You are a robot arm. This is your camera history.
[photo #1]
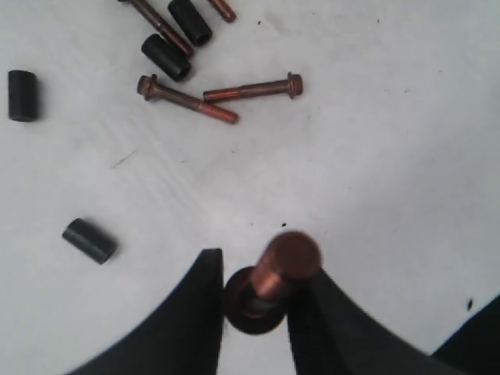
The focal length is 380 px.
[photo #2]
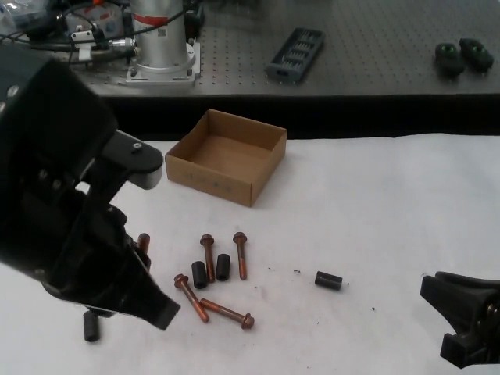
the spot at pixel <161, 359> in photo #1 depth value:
6.4 cm.
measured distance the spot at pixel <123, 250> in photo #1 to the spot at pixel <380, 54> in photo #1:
24.5 cm.
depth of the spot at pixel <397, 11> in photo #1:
30.6 cm.
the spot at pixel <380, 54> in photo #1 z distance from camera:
30.2 cm.
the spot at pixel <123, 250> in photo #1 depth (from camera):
28.1 cm.
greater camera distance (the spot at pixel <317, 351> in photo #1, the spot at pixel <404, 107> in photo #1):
The spot at pixel <404, 107> in photo #1.
